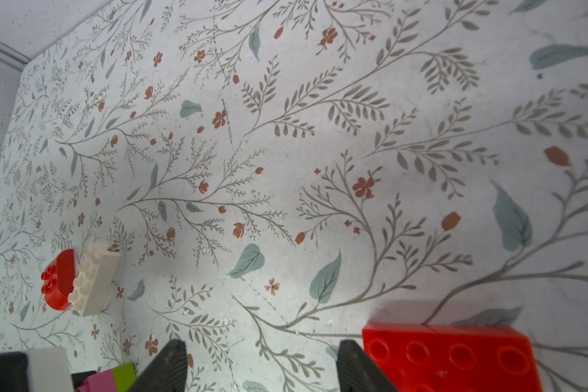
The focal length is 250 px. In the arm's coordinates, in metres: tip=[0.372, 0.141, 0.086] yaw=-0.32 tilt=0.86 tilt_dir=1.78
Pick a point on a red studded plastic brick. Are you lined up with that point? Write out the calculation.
Red studded plastic brick: at (465, 372)
Where the gripper would land if lowered vertically: (323, 326)
Error right in the picture ~ 0.066 m
Error up in the picture ~ -0.008 m
Picture right, in the arm's axes = (cos(yaw), sin(yaw)) = (cos(-0.32), sin(-0.32)) = (0.949, -0.315)
Picture up, in the arm's axes = (-sin(yaw), cos(yaw)) = (0.315, 0.949)
Move = error right * picture right + error up * picture up = 0.066 * (0.949, -0.315) + (-0.008) * (0.315, 0.949) = (0.060, -0.028) m
New position = tip + move = (0.372, 0.141) + (0.060, -0.028) = (0.432, 0.113) m
Length of the move = sqrt(0.060**2 + (-0.028)**2) = 0.066 m
Lined up (within 0.02 m)? 0.066 >= 0.02, so no
